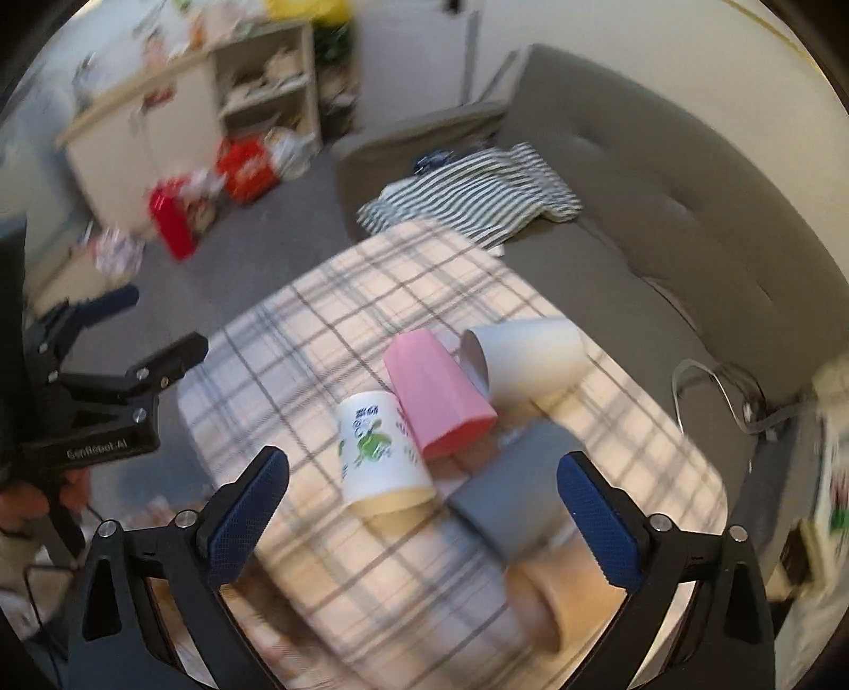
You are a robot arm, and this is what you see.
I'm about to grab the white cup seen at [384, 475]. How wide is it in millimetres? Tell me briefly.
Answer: roughly 53 mm
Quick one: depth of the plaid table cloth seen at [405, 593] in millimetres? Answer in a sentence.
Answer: It's roughly 211 mm from the lens.
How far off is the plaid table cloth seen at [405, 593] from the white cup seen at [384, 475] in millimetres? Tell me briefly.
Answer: Just about 115 mm.
